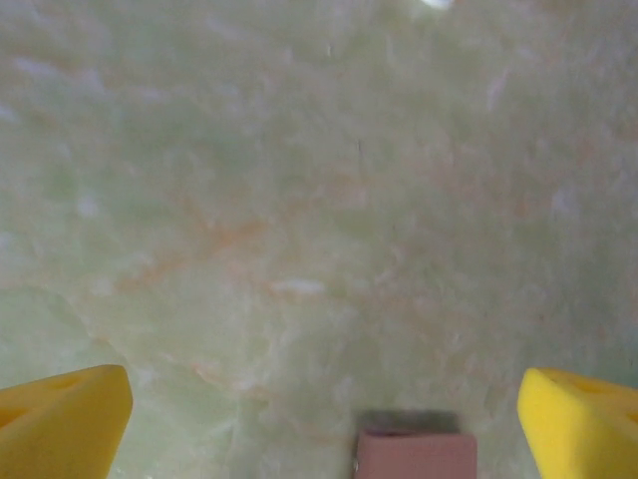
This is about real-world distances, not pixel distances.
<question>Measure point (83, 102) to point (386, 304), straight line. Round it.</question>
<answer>19 centimeters.</answer>
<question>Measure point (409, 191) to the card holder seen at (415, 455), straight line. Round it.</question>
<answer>15 centimeters.</answer>
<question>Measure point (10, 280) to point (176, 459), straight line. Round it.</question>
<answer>11 centimeters.</answer>
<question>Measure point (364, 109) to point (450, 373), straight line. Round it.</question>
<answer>17 centimeters.</answer>
